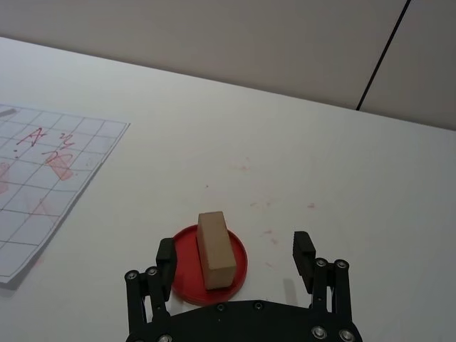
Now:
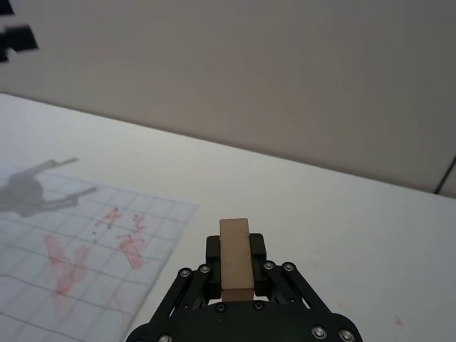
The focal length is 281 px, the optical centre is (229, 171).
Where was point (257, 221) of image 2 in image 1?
[190, 135]
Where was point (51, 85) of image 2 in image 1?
out of view
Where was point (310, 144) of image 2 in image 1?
[244, 65]
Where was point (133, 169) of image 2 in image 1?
[58, 92]
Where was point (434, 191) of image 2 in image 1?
[356, 107]
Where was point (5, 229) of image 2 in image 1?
out of view
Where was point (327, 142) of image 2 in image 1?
[260, 61]
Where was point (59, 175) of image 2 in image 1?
out of view
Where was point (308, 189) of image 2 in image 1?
[241, 107]
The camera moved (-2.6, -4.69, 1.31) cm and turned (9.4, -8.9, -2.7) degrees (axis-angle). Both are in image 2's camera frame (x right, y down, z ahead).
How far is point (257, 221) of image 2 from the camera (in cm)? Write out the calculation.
In image 1: (190, 135)
Lens distortion: small
Without the rotation = (190, 135) rotated by (-9.4, 8.9, 2.7) degrees = (235, 181)
Parallax in y = 181 - 221 = -40 px
Pixels from centre = 181 - 171 = 10 px
Depth = (focal length * move down - pixels from centre * move ahead) / parallax = (281 * (-4.69) - 10 * 1.31) / (-40) = (-1317.89 - 13.1) / (-40) = -1330.99 / (-40) = 33.3 cm
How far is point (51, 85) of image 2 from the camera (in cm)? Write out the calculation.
In image 1: out of view, so can't triangulate
Depth ~ 52.1 cm
